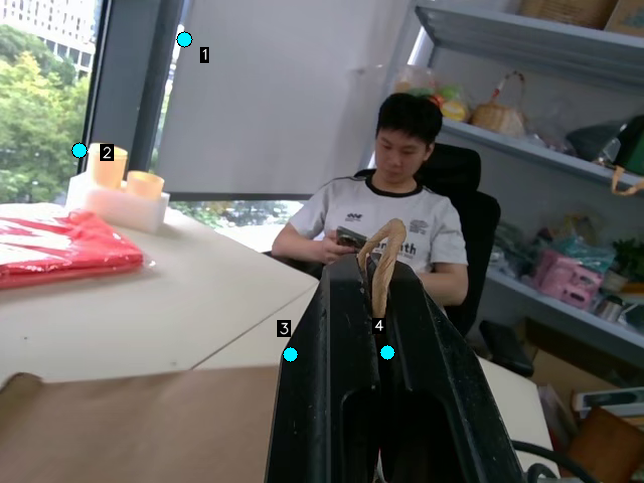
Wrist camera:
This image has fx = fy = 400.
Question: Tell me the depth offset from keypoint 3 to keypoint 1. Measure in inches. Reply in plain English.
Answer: The gap is 36.0 in.

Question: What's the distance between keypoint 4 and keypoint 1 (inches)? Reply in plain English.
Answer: That's roughly 43.8 in.

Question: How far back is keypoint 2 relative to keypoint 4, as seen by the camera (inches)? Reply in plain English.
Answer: By about 40.2 in.

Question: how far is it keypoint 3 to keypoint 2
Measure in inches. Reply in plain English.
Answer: That's roughly 49.1 in.

